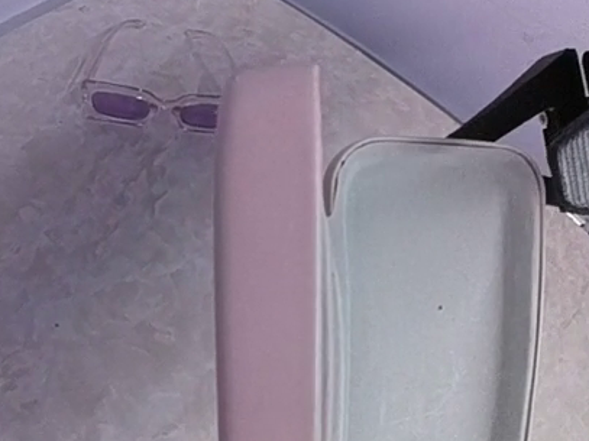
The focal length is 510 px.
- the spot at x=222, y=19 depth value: 53.7 centimeters.
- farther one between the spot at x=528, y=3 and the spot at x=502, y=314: The spot at x=528, y=3.
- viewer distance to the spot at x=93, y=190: 38.0 centimeters.
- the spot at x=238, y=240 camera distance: 6.5 centimeters.
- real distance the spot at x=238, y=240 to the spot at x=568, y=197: 10.7 centimeters.
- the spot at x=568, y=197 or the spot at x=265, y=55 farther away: The spot at x=265, y=55.
